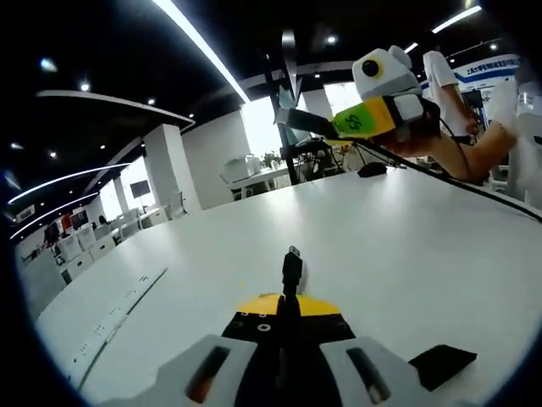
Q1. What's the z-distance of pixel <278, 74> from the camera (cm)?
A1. I'd estimate 307.4 centimetres.

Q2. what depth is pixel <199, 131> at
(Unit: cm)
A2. 446.1 centimetres, roughly.

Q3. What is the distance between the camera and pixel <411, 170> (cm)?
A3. It's about 41.0 centimetres away.

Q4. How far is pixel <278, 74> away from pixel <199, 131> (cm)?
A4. That's roughly 280.0 centimetres.

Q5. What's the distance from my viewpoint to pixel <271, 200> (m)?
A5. 0.500 metres or so.

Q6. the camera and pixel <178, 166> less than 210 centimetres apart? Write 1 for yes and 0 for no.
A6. 0

